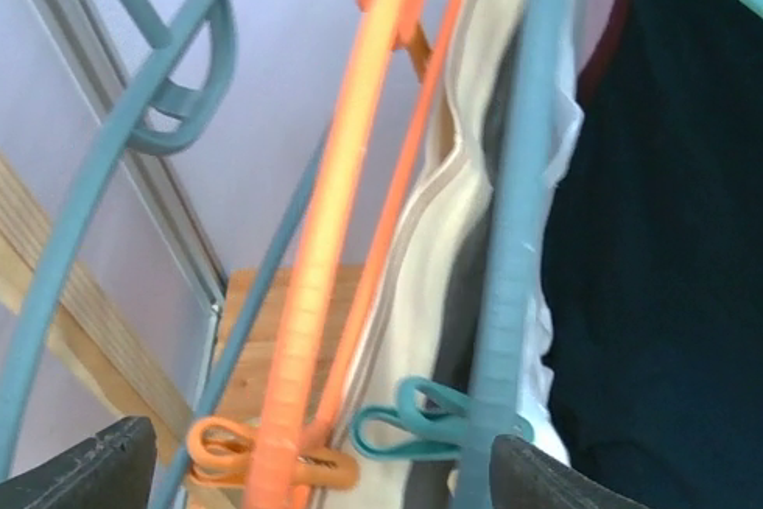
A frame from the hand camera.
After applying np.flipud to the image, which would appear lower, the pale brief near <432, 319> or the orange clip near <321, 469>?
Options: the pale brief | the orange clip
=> the pale brief
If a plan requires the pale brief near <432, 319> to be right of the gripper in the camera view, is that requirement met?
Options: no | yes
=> yes
